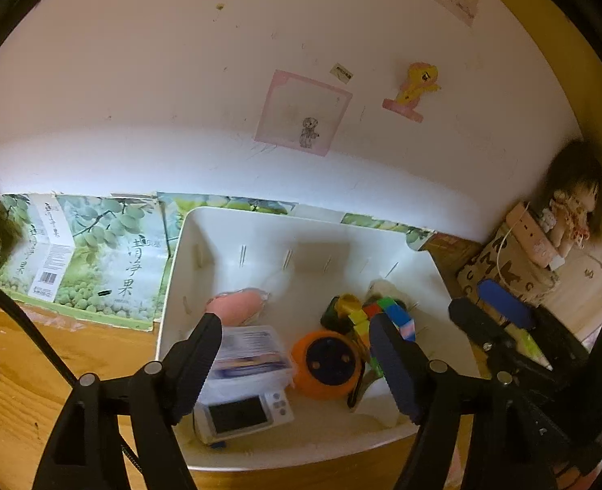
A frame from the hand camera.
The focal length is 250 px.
### I want to know how far the spot at pixel [407, 119] is from the spot at pixel [434, 126]. (Unit: millimetres) Number only.
38

### For this photo, is the spot at pixel [495, 169] or the spot at pixel [434, 126] closer to the camera?
spot at pixel [434, 126]

### What distance separates the spot at pixel [407, 119] from the camera? (Unit: millimetres) Number only.
211

### Is the spot at pixel [202, 306] or the spot at pixel [215, 339] the nearer one?
spot at pixel [215, 339]

### does the spot at pixel [327, 222] sit further than 560 millimeters away from the lens
Return a boolean.
false

### Could you estimate how far the spot at pixel [173, 150] is from the camera? (Unit: millimetres) Number only.
201

